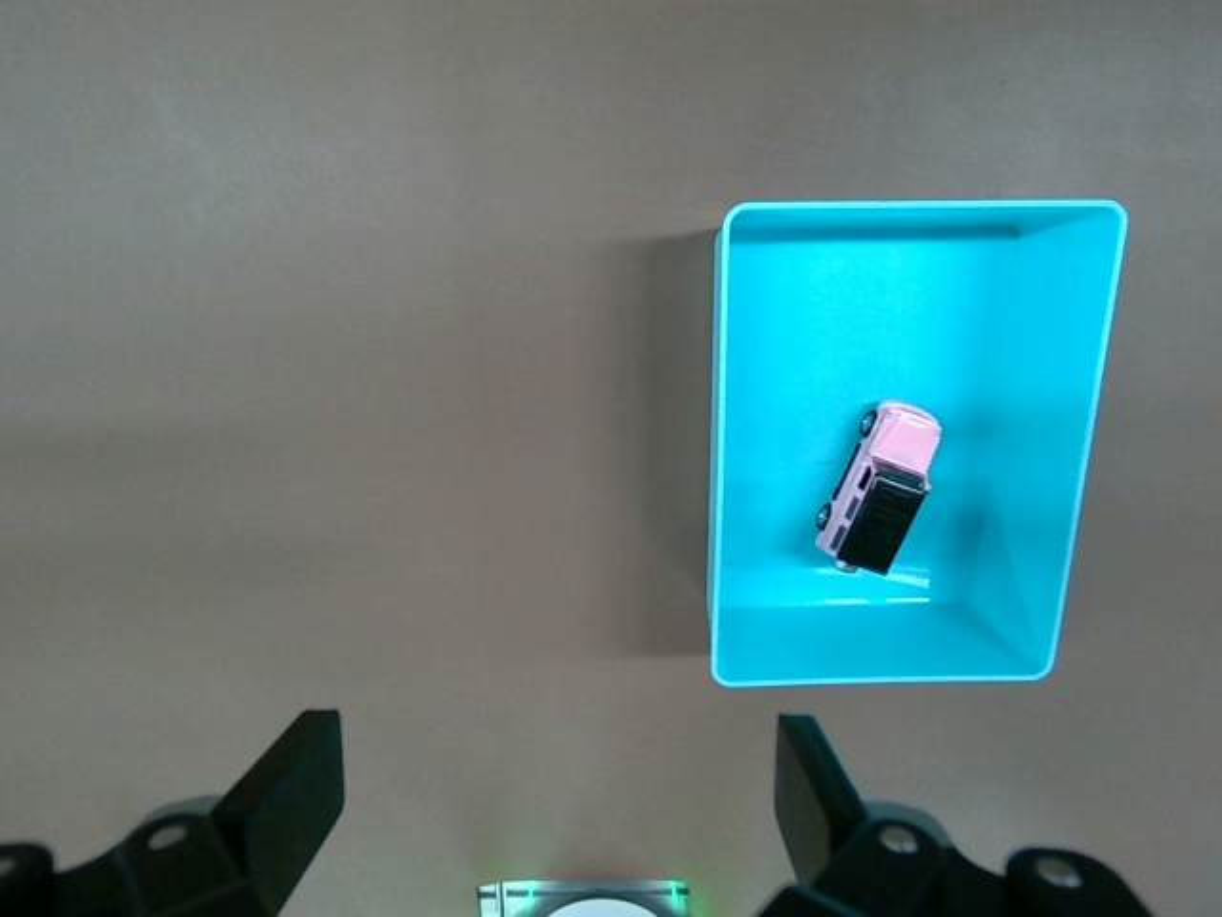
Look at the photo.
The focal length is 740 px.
the way the turquoise bin at (965, 310) has to move sideways to be horizontally centred in the shot: left.
the way the pink jeep toy has to move sideways to be horizontally centred in the shot: left.
Toward the pink jeep toy, the turquoise bin at (965, 310) must move in the image in this vertical direction: down.
